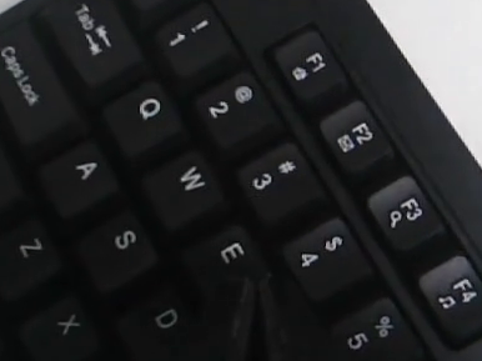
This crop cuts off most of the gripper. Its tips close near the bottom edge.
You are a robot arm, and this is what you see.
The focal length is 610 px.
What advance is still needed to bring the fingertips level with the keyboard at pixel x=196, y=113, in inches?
about 1.3 inches
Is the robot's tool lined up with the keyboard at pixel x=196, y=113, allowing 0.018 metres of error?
no
